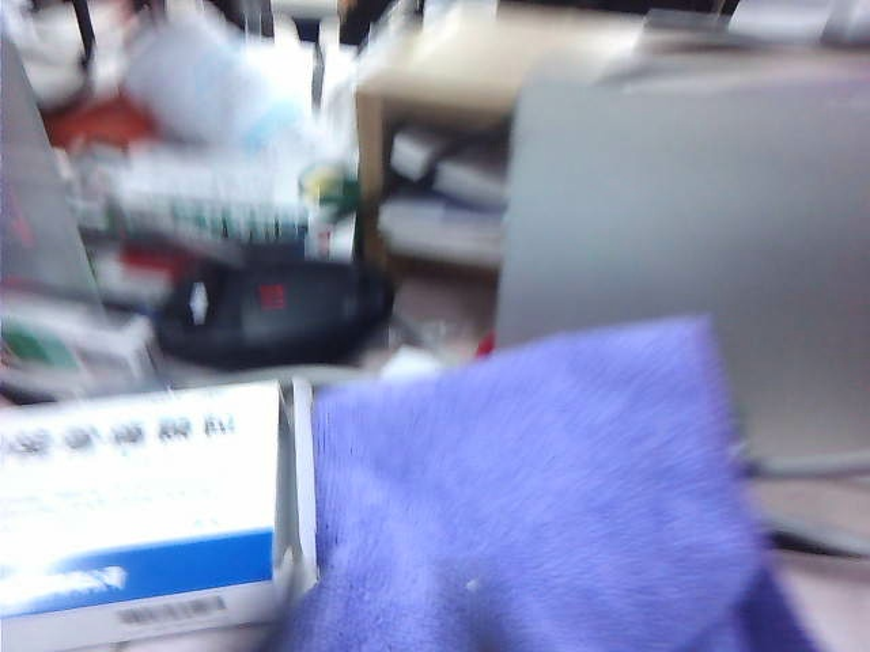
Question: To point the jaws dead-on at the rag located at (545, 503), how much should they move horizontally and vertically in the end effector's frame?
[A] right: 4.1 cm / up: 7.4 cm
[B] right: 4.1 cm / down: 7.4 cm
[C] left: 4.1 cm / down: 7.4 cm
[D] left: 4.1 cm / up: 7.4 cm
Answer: B

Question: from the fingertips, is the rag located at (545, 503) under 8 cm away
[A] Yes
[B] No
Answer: B

